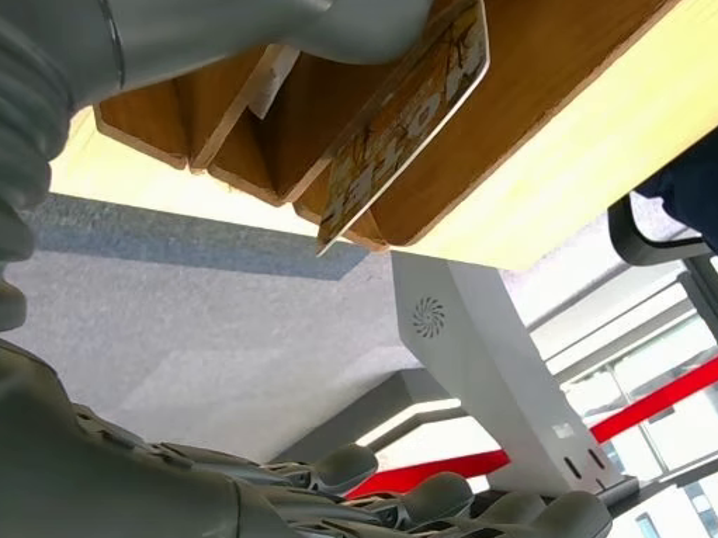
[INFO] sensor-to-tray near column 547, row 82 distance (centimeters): 13.9
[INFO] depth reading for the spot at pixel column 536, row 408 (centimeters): 115.3
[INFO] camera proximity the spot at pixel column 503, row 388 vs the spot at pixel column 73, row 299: spot at pixel column 503, row 388
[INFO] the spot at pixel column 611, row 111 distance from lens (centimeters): 41.5
